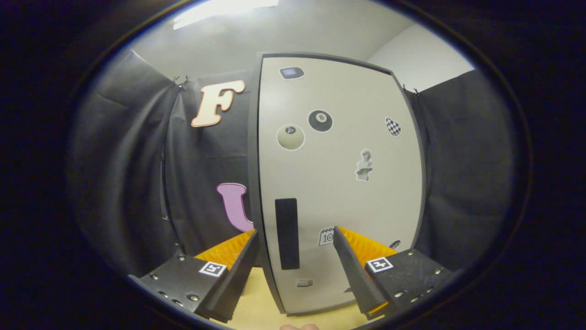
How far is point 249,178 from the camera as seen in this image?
0.200 meters

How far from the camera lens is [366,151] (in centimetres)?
22.9

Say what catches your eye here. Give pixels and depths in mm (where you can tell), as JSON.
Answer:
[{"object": "small bust", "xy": [364, 165], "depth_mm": 226}, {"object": "calendar", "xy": [326, 237], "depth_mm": 209}, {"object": "flat black rectangular handle", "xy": [287, 234], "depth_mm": 200}, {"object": "cream ball", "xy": [290, 136], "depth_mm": 215}, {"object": "light wooden worktop", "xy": [256, 306]}, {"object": "black eight ball", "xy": [320, 121], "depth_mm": 224}]

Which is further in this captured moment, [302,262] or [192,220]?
[192,220]

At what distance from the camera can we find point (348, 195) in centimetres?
21.9

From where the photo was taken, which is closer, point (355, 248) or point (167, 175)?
point (355, 248)

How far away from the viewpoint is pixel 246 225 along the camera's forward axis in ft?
1.829

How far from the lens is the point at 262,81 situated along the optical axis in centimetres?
21.9

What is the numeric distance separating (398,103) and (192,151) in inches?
29.67

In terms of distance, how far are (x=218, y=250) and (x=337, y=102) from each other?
0.285 meters

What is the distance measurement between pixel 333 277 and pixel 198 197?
0.599 metres

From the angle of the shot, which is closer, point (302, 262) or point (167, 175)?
point (302, 262)

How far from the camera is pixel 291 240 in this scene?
199 millimetres

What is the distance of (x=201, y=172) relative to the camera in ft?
1.784

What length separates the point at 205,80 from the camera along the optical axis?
0.590 m

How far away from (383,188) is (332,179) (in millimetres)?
102

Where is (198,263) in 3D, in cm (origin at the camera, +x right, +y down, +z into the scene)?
(-6.2, 6.7, 6.0)

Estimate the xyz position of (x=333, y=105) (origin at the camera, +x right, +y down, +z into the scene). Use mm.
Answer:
(62, -128, 230)
